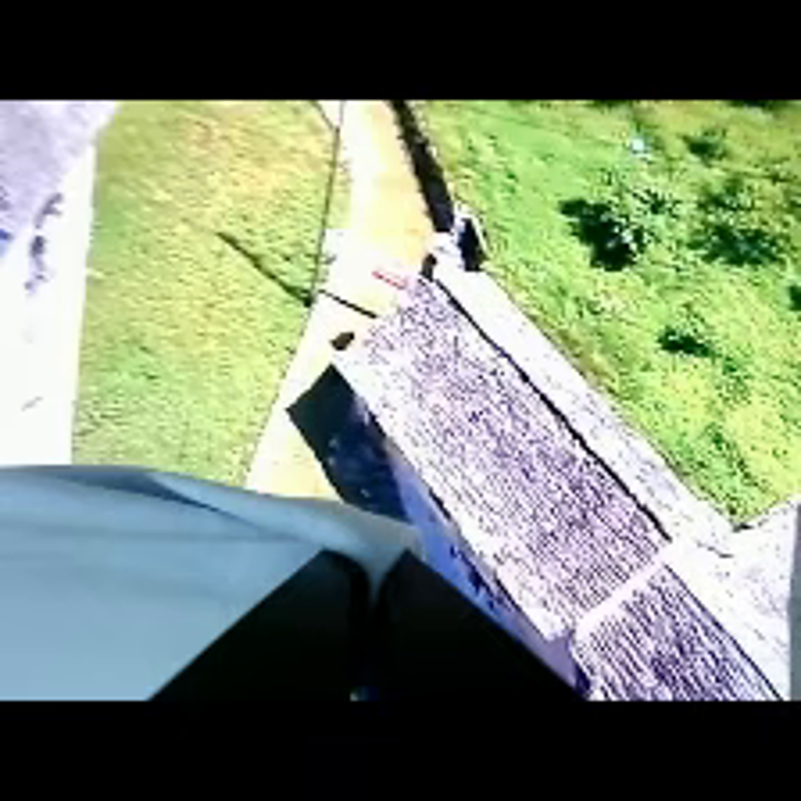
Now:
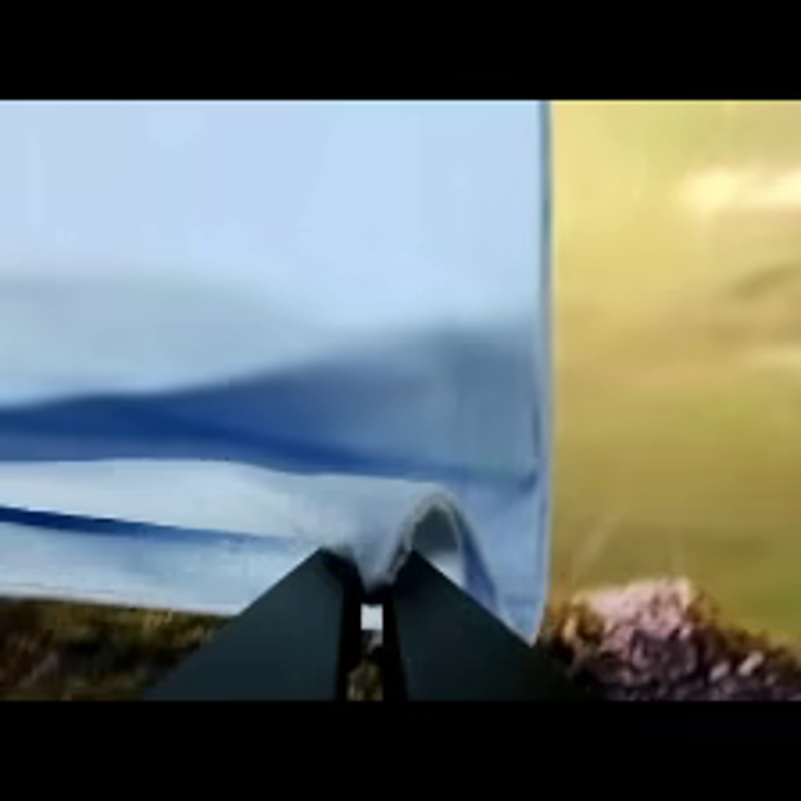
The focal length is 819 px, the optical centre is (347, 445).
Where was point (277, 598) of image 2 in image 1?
on the gripper
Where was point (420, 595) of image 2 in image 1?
on the gripper
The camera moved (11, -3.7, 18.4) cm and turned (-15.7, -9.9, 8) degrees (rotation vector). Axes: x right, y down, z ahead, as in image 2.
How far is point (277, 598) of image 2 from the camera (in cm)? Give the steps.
Same point in image 1: it moves with the camera, so can't triangulate
Depth ≈ 12.7 cm
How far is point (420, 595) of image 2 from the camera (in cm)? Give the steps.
Same point in image 1: it moves with the camera, so can't triangulate
Depth ≈ 13.1 cm
